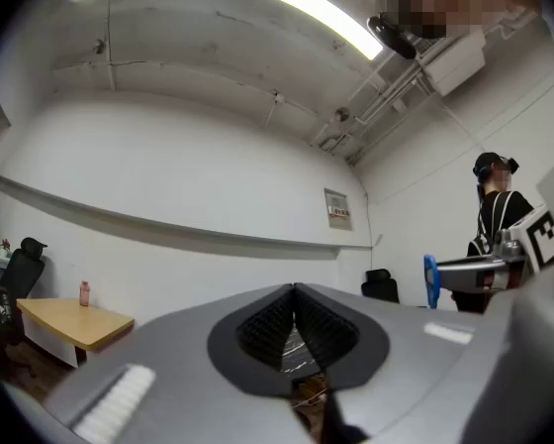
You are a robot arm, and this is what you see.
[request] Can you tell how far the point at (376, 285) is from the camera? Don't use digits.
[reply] One hundred fifty-five centimetres.
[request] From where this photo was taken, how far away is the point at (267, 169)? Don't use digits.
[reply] One hundred fifty-three centimetres.
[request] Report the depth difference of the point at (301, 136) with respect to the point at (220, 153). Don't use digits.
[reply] Sixty-five centimetres.
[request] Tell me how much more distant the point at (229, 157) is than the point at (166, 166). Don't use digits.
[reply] Twenty-nine centimetres.
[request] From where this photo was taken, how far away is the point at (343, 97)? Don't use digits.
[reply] One hundred forty-nine centimetres.
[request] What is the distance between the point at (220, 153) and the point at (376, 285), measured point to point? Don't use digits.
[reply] Two hundred thirty-two centimetres.
